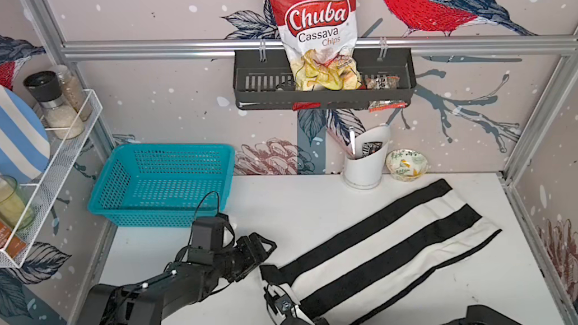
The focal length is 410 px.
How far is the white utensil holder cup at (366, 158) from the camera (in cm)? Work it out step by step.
Physical size ≈ 18.3 cm
Endpoints: (359, 190), (372, 127)
Size in pixels = √((372 - 359)² + (190 - 127)²) = 64 px
Depth = focal length × physical size / size in pixels = 410 × 18.3 / 64 = 117.2 cm
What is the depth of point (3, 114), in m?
0.76
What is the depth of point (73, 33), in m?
0.94
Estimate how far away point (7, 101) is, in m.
0.78
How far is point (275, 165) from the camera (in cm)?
126.3
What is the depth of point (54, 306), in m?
0.95
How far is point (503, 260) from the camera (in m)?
1.05
